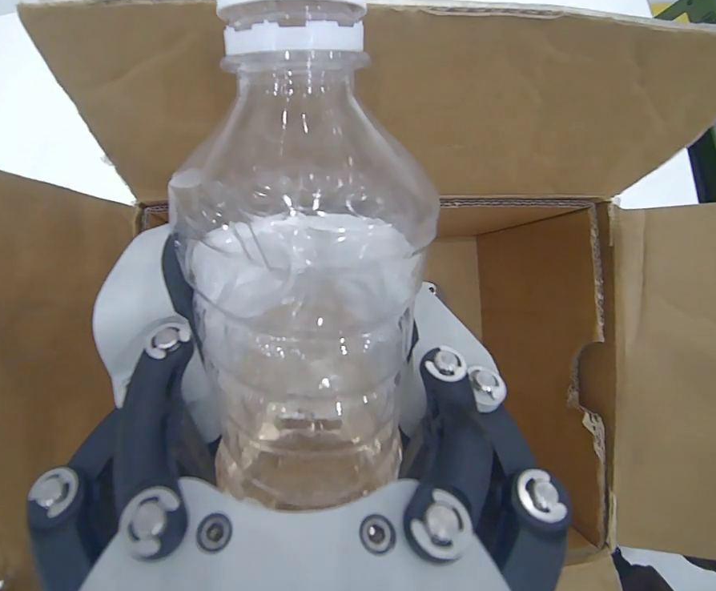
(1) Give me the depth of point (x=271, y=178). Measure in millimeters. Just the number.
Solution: 89
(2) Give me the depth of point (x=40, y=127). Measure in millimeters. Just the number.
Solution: 322
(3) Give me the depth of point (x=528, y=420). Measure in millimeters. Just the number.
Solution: 363
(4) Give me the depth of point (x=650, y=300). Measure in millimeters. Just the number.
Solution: 279
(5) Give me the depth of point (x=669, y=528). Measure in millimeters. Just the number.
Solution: 276
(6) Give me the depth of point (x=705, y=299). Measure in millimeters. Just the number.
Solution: 268
